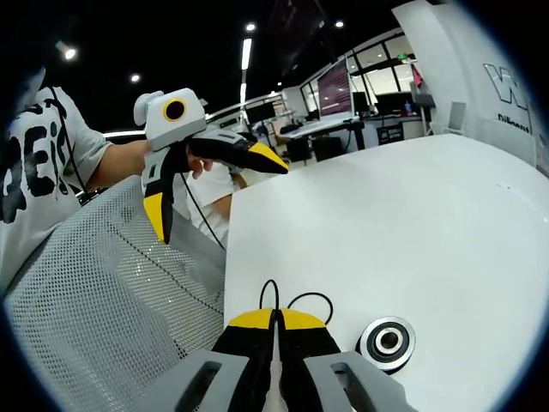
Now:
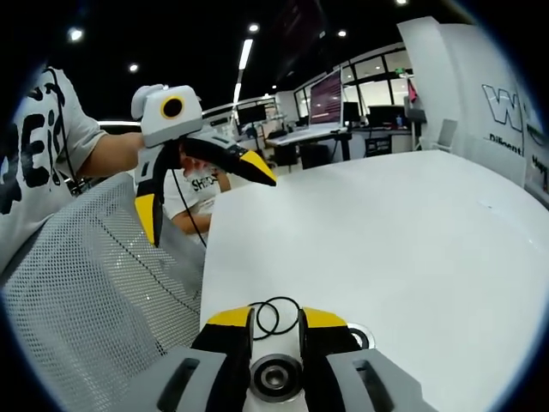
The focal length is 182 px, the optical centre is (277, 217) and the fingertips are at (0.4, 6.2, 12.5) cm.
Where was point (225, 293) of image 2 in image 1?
[249, 292]
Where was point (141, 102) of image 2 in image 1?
[143, 109]
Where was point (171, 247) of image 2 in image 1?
[190, 248]
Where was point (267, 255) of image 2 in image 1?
[289, 249]
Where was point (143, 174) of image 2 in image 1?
[151, 176]
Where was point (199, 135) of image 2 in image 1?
[205, 134]
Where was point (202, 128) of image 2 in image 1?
[206, 127]
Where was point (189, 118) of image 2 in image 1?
[192, 118]
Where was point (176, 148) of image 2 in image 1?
[183, 151]
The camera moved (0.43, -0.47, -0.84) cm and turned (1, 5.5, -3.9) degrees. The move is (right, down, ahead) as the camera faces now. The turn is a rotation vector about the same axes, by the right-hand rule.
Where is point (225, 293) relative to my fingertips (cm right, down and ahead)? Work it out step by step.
Match in image 1: (249, 292)
Lens distortion: small
Corrected for the turn = (249, 292) rotated by (-1, -5.5, 3.9) degrees = (225, 295)
Shift in y = 295 - 293 = 2 px, too small to triangulate
Depth by eye ≈ 19.3 cm
Right of the camera ≈ -6.1 cm
Down from the camera ≈ 8.9 cm
Offset = (right, down, depth) - fingertips = (-6.1, 8.9, 19.3) - (0.4, 6.2, 12.5) = (-6.5, 2.7, 6.8) cm
Between the fingers? no
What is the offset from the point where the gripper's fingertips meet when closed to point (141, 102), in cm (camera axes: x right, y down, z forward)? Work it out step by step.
Match in image 1: (143, 109)
Lens distortion: too large to triangulate
Depth by eye ≈ 14.1 cm
Right of the camera ≈ -16.5 cm
Down from the camera ≈ -14.1 cm
Offset = (right, down, depth) - fingertips = (-16.5, -14.1, 14.1) - (0.4, 6.2, 12.5) = (-16.9, -20.3, 1.6) cm
Between the fingers? no
